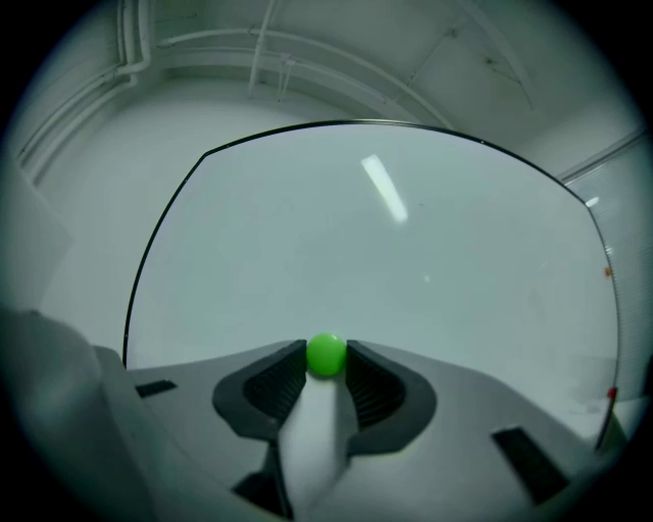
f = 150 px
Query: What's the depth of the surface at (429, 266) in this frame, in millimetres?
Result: 117 mm.
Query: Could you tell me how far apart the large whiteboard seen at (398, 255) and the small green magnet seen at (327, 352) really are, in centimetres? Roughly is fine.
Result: 10 cm.
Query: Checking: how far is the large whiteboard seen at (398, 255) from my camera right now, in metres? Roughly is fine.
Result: 0.12 m.
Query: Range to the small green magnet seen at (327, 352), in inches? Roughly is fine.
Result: 4 in.
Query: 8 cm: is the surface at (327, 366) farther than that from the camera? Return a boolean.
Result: True
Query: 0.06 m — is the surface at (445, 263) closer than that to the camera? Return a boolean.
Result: False
